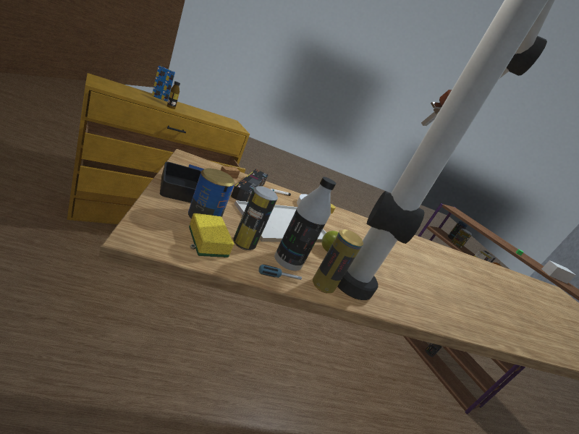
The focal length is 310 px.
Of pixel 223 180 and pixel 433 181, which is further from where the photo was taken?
pixel 223 180

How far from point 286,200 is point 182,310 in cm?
97.8

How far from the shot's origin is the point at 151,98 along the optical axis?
1812 mm

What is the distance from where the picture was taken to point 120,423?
1.098 m

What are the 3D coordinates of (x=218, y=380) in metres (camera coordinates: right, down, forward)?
(-0.310, 0.717, 1.382)

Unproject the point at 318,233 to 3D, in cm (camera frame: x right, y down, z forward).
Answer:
(5.9, 3.5, 65.1)

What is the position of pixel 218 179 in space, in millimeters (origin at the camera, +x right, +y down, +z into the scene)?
(-147, -77, 654)

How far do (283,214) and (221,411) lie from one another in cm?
91.3

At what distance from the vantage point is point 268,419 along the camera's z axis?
4.337 ft

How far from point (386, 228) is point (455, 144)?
199 mm

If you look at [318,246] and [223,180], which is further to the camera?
[318,246]

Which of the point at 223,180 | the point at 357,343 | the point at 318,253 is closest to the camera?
the point at 223,180

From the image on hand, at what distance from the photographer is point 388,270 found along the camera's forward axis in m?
0.875

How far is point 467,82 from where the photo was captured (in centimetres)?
55.7

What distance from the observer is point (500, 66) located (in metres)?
0.540

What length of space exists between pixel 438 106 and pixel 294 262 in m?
0.567

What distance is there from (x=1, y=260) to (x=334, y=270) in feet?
5.361

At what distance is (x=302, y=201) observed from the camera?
0.639 metres

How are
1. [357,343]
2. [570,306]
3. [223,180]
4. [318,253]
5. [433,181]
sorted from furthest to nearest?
[357,343] > [570,306] > [318,253] > [223,180] > [433,181]

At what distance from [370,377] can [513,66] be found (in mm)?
1625

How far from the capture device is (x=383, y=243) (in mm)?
647

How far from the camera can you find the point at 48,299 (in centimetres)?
137.6
